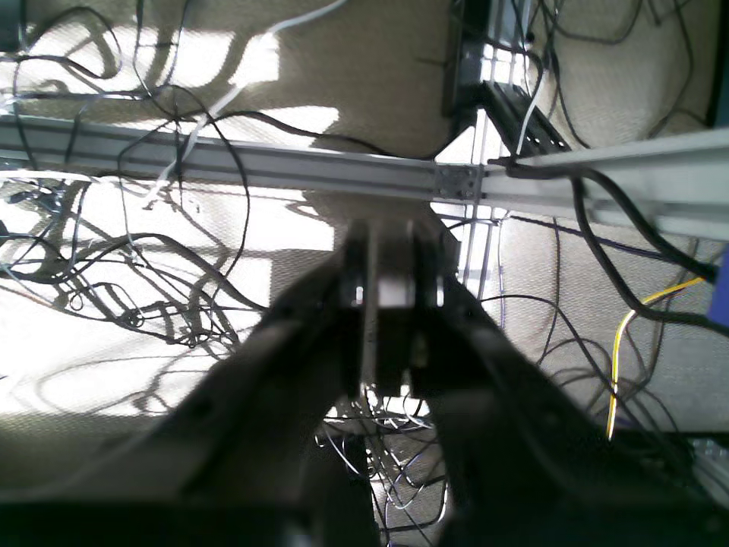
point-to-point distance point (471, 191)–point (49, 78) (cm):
63.7
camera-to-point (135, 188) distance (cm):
64.7
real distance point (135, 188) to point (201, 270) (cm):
15.9
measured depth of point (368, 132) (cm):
66.1
